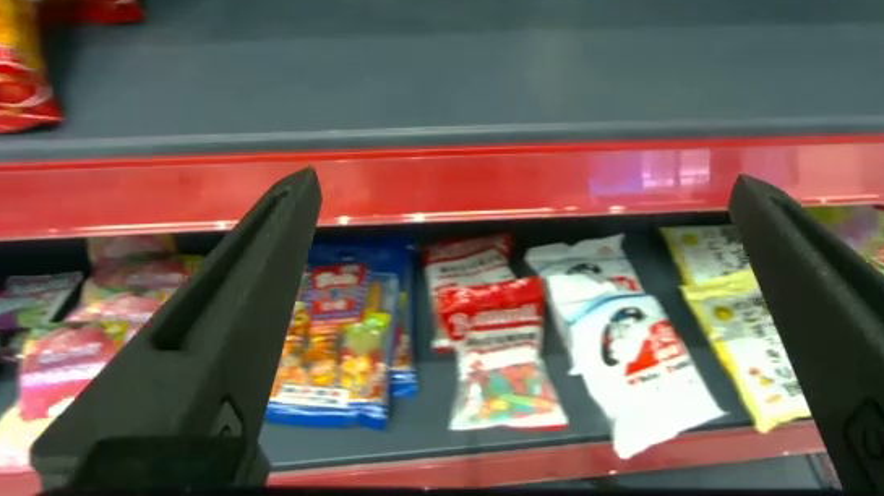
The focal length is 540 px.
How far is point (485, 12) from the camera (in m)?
0.380
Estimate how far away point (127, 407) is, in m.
0.068
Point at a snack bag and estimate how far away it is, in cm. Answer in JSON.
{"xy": [729, 308], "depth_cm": 65.6}
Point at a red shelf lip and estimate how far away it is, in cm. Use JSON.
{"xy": [531, 180], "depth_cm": 27.5}
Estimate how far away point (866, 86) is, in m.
0.312
